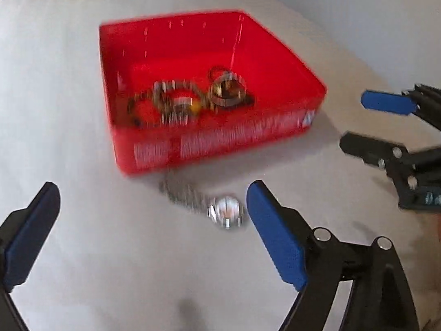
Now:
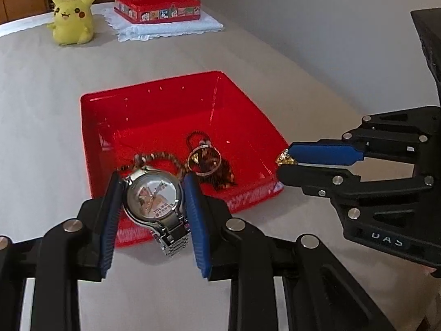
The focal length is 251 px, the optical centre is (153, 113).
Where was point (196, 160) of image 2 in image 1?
[219, 92]
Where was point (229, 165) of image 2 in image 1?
[254, 97]
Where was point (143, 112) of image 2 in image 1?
[163, 48]
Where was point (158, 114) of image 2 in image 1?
[178, 50]
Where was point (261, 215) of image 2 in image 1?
[289, 151]
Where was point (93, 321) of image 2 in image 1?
[98, 266]
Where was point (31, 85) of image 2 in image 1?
[45, 29]
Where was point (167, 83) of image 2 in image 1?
[189, 18]
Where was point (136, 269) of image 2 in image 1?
[153, 202]
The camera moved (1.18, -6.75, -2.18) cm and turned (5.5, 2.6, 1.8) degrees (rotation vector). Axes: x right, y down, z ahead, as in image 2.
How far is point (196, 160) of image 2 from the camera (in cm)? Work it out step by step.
In image 1: (219, 92)
Lens distortion: small
Corrected for the turn = (219, 92) rotated by (-5.5, -2.6, -1.8) degrees = (206, 114)
Parallax in y = 114 - 160 = -46 px
Pixels from centre = 114 - 113 = 1 px
Depth = (focal length × move down - pixels from centre × move ahead) / parallax = (251 × (-6.75) - 1 × (-2.18)) / (-46) = (-1694.25 - (-2.18)) / (-46) = -1692.07 / (-46) = 36.8 cm
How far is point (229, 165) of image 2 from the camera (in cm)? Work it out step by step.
In image 1: (254, 97)
Lens distortion: too large to triangulate
Estimated depth ≈ 35.4 cm
